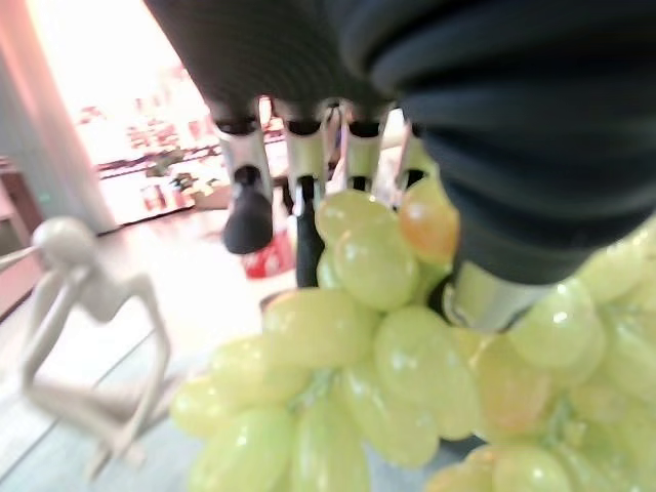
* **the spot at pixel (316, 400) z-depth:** 10.2 cm
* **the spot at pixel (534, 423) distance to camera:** 11.3 cm
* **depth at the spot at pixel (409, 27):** 4.6 cm
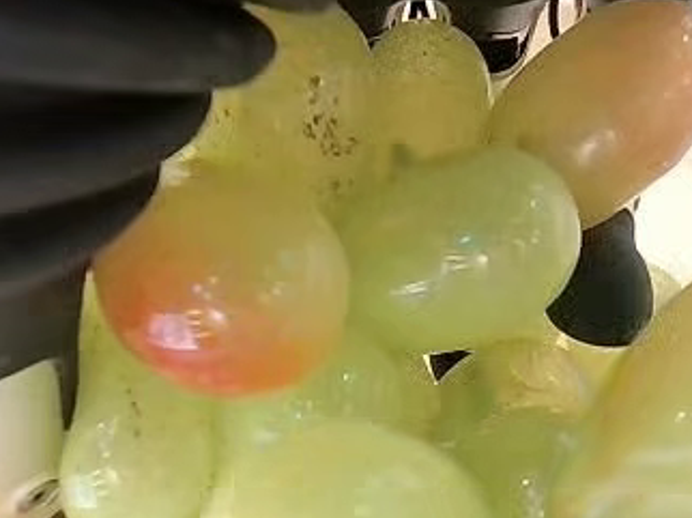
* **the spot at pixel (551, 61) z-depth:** 8.9 cm
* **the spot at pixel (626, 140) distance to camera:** 8.4 cm
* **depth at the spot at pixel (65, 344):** 7.1 cm
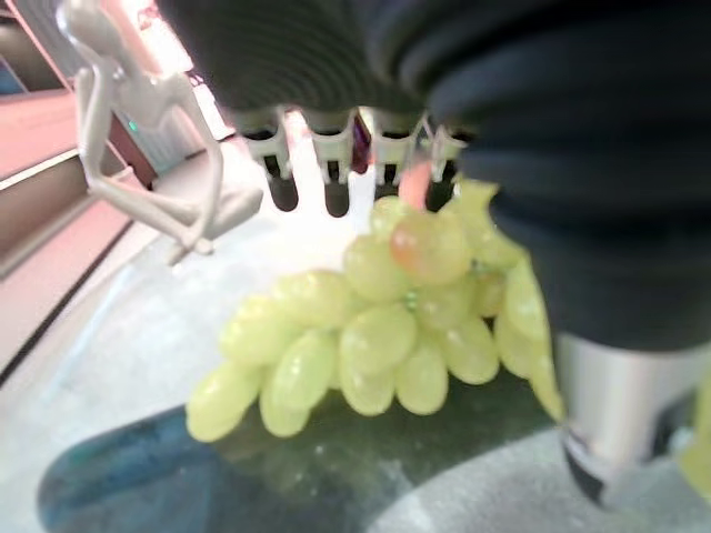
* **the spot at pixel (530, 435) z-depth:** 10.5 cm
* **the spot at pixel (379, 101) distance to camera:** 8.0 cm
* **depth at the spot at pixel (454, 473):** 10.3 cm
